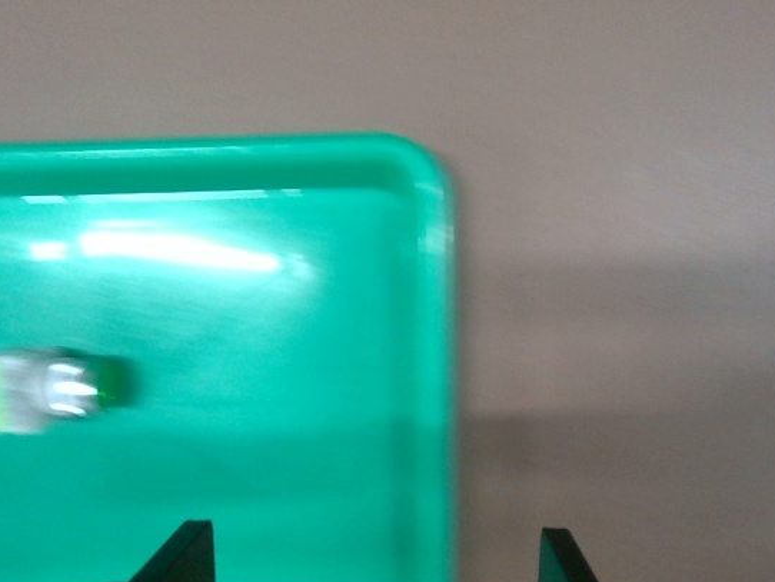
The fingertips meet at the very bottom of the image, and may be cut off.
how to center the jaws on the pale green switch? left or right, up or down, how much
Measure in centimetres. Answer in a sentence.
I'd say 16.3 centimetres left and 3.6 centimetres up.
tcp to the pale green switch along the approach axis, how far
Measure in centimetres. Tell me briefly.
About 9.3 centimetres.
